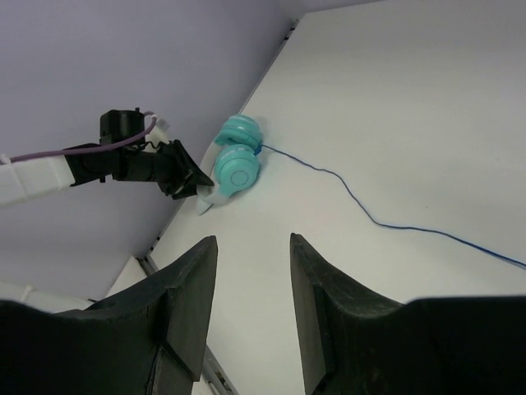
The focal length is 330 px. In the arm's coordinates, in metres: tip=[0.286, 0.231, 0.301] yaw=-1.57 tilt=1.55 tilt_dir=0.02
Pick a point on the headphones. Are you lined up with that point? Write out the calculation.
Headphones: at (236, 164)
Spot straight below the gripper: (435, 355)
Offset right in the picture ≈ -0.216 m
Offset up in the picture ≈ 0.333 m
Picture right, in the arm's axes = (cos(yaw), sin(yaw)) = (cos(-1.57), sin(-1.57)) = (0.001, -1.000)
Picture up, in the arm's axes = (-sin(yaw), cos(yaw)) = (1.000, 0.001)
Move = offset right × picture right + offset up × picture up = -0.216 × (0.001, -1.000) + 0.333 × (1.000, 0.001) = (0.333, 0.216) m
New position = tip + move = (0.286, 0.231) + (0.333, 0.216) = (0.619, 0.447) m
Distance to move = √(0.333² + 0.216²) = 0.397 m
Lined up (within 0.02 m)? 0.397 ≥ 0.02, so no
